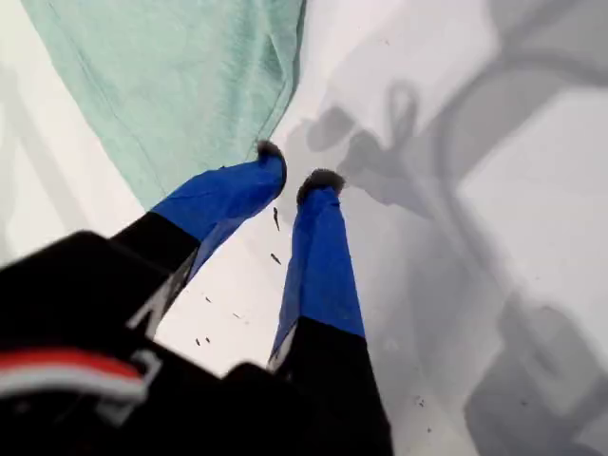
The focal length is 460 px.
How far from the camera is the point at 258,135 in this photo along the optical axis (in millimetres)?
202

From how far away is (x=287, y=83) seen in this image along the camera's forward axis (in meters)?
0.184

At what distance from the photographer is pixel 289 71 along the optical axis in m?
0.182

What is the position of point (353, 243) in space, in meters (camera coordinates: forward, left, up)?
(0.194, -0.022, -0.006)

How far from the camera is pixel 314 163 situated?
7.56 inches

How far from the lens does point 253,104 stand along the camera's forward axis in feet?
0.646

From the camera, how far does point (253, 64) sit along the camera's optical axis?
0.622ft

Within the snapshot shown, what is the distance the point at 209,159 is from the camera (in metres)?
0.229

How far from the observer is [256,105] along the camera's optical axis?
0.196 metres

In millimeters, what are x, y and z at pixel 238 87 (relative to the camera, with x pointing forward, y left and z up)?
(198, 26, 60)

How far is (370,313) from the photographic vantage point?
0.660ft

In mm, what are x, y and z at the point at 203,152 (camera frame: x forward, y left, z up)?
(230, 48, 37)
